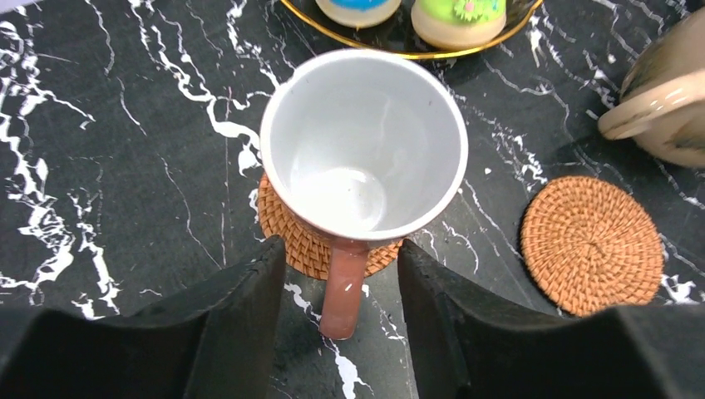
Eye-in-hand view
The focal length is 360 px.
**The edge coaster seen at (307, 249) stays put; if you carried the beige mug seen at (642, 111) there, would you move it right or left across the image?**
Left.

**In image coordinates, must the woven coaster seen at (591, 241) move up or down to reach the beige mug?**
Up.

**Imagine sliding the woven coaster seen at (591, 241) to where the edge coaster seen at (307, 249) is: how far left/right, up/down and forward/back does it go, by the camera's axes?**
19.3 cm to the left, 0.4 cm down and 0.9 cm back.

